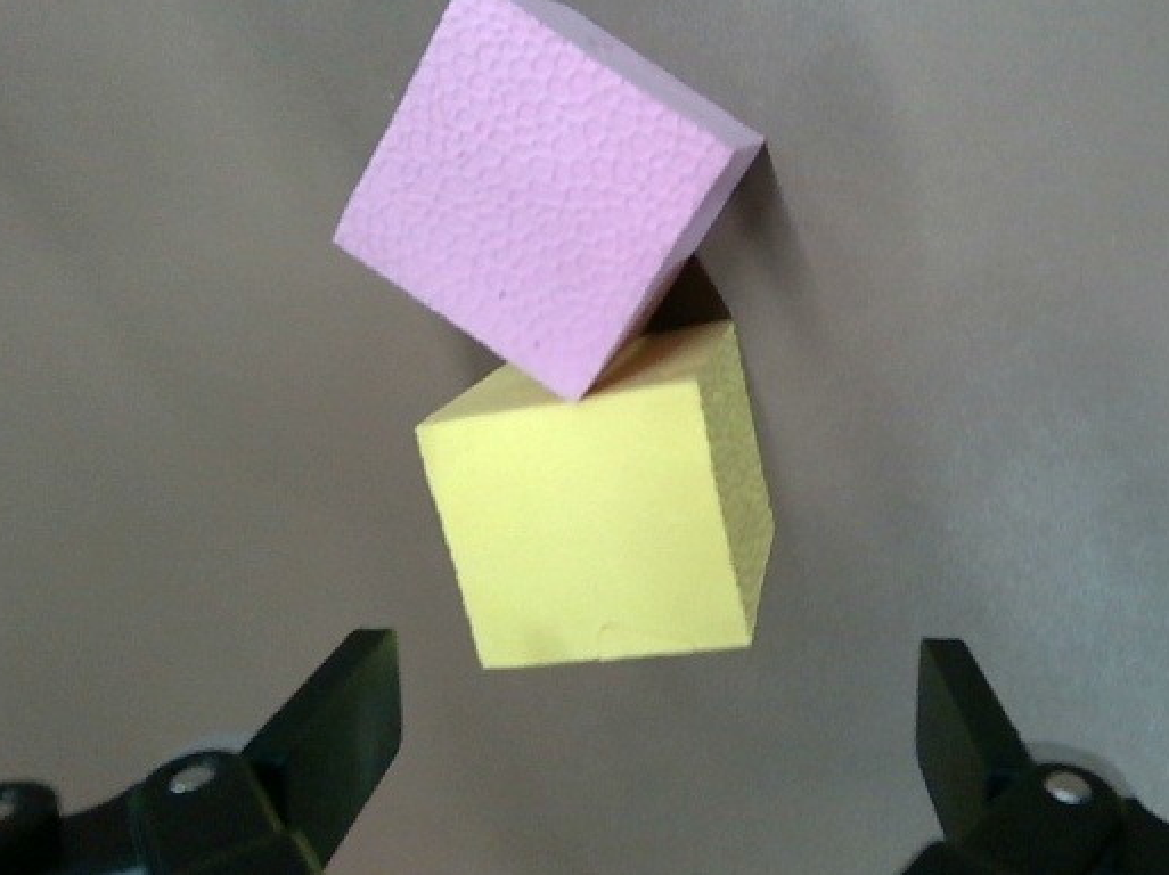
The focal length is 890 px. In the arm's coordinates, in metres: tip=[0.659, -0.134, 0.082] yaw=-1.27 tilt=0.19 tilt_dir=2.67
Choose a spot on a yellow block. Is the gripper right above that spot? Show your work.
Yellow block: pixel (609, 527)
Where the gripper would land: (682, 616)
Gap right in the picture ≈ -0.015 m
Gap up in the picture ≈ 0.020 m
Picture right, in the arm's axes = (cos(yaw), sin(yaw)) = (cos(-1.27), sin(-1.27)) = (0.296, -0.955)
Picture up, in the arm's axes = (-sin(yaw), cos(yaw)) = (0.955, 0.296)
Move = gap right × picture right + gap up × picture up = -0.015 × (0.296, -0.955) + 0.020 × (0.955, 0.296) = (0.015, 0.020) m
Goal = tip + move = (0.659, -0.134) + (0.015, 0.020) = (0.674, -0.114) m
Length of the move = √(0.015² + 0.020²) = 0.025 m
Lined up (within 0.02 m)? 0.025 ≥ 0.02, so no
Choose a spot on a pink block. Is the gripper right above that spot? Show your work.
Pink block: pixel (550, 174)
Where the gripper would land: (682, 616)
Gap right in the picture ≈ -0.022 m
Gap up in the picture ≈ 0.093 m
Picture right, in the arm's axes = (cos(yaw), sin(yaw)) = (cos(-1.27), sin(-1.27)) = (0.296, -0.955)
Picture up, in the arm's axes = (-sin(yaw), cos(yaw)) = (0.955, 0.296)
Move = gap right × picture right + gap up × picture up = -0.022 × (0.296, -0.955) + 0.093 × (0.955, 0.296) = (0.082, 0.049) m
Goal = tip + move = (0.659, -0.134) + (0.082, 0.049) = (0.741, -0.085) m
Length of the move = √(0.082² + 0.049²) = 0.096 m
Lined up (within 0.02 m)? 0.096 ≥ 0.02, so no
